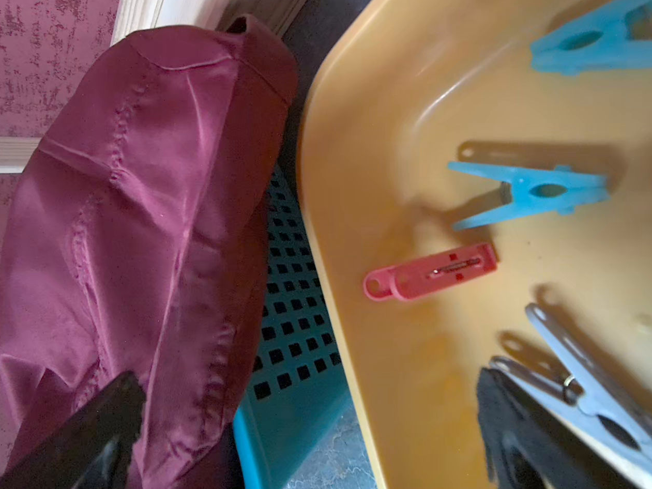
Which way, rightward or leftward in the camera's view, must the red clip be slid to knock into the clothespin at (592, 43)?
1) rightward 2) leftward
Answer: 1)
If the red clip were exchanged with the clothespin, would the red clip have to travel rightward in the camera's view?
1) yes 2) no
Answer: 1)
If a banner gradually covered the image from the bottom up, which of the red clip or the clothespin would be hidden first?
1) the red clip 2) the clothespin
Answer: 1)
